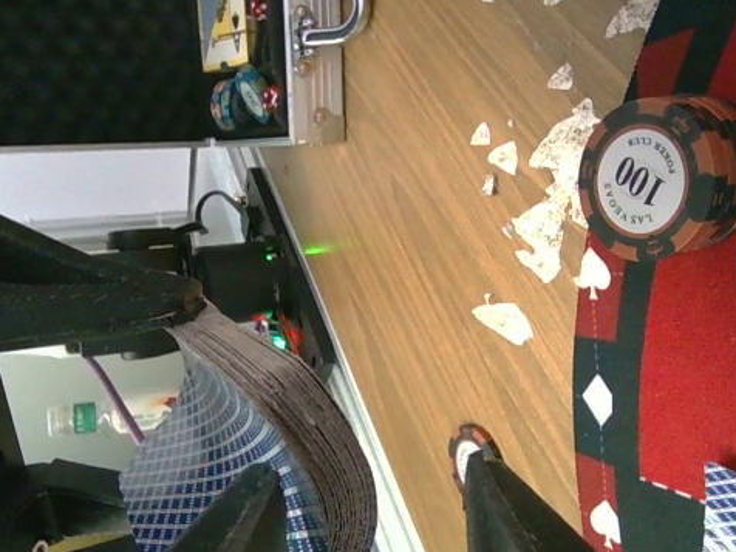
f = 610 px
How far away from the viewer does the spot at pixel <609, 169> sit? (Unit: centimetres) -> Around 15.6 centimetres.
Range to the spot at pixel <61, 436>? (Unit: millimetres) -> Around 795 millimetres.
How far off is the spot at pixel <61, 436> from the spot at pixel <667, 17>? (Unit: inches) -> Around 33.4 inches.
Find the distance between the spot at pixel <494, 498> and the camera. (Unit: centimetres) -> Around 7.8 centimetres.
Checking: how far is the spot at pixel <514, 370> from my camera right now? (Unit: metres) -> Around 0.238 metres.
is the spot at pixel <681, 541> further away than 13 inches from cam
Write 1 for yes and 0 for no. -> 0
